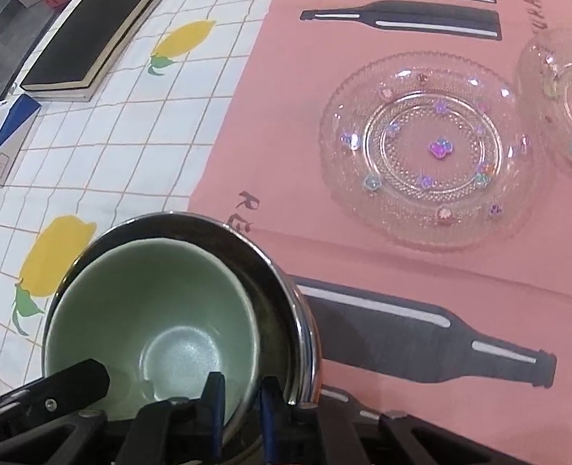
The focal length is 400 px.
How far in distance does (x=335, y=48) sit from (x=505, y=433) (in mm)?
298

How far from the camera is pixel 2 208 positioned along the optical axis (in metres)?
0.383

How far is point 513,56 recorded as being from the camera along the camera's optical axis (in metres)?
0.264

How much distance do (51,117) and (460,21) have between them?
436 millimetres

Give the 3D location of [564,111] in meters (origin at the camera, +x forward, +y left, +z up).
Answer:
(0.236, -0.200, 0.093)

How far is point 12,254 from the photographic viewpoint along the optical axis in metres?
0.347

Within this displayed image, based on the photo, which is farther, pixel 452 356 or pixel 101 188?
pixel 101 188

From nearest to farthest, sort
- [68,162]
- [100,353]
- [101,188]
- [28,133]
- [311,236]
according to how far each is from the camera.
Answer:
[100,353], [311,236], [101,188], [68,162], [28,133]

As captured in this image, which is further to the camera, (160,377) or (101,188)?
(101,188)

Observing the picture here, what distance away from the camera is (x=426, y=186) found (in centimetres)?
24.7

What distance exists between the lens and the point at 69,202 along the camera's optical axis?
340 mm

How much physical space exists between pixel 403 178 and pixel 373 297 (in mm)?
79

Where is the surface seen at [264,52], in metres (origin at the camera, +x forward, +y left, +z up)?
(0.335, 0.015, 0.158)

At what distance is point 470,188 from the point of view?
0.238 meters

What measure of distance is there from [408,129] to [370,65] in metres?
0.068

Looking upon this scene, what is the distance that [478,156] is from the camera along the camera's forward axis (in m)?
0.244

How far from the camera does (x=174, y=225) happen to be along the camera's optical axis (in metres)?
0.158

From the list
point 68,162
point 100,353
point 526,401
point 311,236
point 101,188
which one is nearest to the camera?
point 100,353

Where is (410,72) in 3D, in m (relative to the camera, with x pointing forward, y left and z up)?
(0.282, -0.094, 0.121)

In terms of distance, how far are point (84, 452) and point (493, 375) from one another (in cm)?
20.4

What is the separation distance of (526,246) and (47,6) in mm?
2290

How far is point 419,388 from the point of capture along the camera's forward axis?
20.4 cm
